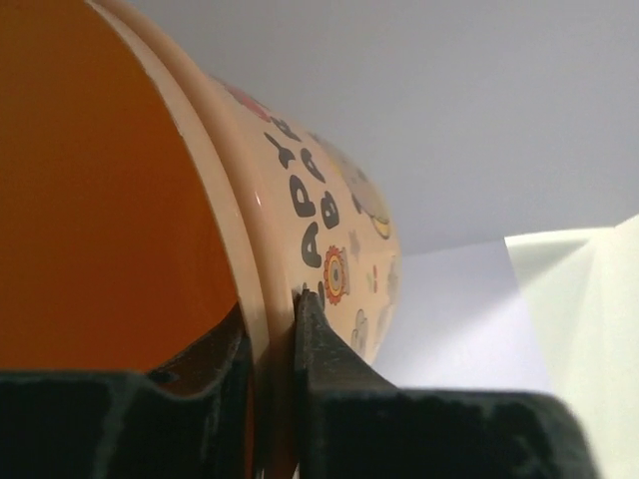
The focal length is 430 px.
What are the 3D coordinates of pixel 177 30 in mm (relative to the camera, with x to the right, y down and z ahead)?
(-132, -195, 394)

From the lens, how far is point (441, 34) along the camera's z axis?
0.47m

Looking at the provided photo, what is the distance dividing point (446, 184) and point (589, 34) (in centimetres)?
34.0

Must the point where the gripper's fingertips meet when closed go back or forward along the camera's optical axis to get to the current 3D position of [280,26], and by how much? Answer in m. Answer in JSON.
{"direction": "forward", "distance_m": 0.267}

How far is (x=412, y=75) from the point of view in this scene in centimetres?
51.9

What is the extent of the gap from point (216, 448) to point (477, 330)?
1198mm

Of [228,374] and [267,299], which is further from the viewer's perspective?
[267,299]

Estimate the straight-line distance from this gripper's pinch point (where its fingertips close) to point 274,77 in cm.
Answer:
38.7

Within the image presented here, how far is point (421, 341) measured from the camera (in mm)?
1128

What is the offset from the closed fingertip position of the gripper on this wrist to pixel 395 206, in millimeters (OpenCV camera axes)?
(164, -85, 715)

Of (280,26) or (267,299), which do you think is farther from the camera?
(280,26)

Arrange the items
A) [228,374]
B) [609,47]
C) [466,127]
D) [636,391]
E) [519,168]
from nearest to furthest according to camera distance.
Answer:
[228,374] < [609,47] < [466,127] < [519,168] < [636,391]

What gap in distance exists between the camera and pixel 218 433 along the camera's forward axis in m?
0.07

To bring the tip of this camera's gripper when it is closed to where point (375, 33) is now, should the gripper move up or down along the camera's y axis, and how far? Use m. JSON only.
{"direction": "up", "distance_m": 0.231}

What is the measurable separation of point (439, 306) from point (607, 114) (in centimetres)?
62.0

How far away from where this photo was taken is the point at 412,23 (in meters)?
0.45

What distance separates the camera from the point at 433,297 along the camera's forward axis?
1161 mm

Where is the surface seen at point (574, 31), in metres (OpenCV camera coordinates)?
(0.286, -0.233, 0.495)

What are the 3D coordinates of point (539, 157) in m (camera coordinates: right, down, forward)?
(0.390, -0.146, 0.781)

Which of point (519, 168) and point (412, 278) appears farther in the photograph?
point (412, 278)

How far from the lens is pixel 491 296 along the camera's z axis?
3.890 feet

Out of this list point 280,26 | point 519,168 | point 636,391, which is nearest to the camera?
point 280,26

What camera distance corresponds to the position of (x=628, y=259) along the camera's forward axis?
1122mm

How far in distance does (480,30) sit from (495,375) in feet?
3.03

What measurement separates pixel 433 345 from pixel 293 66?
2.870 feet

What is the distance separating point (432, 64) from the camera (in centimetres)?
50.8

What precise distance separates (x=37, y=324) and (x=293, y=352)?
0.14 meters
